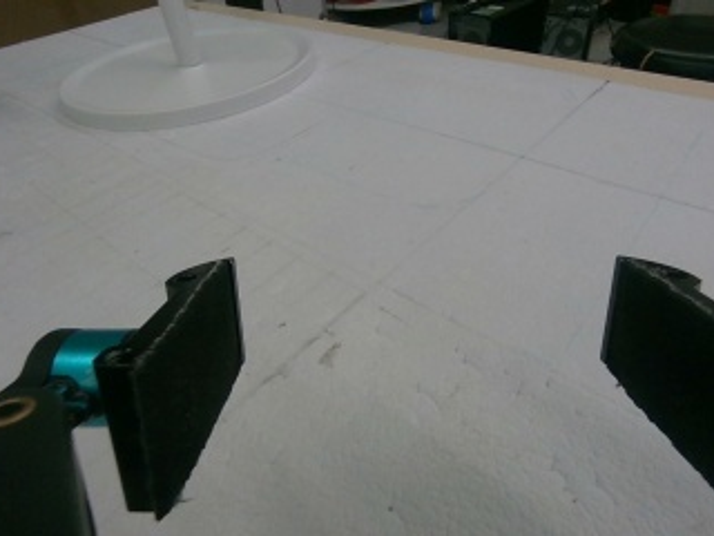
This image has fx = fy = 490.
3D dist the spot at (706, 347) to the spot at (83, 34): 27.5 inches
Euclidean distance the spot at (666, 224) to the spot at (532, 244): 2.4 inches
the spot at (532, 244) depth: 8.2 inches
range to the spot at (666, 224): 8.2 inches
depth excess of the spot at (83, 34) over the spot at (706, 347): 20.1 inches
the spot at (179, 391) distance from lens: 3.0 inches
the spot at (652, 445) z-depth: 5.3 inches
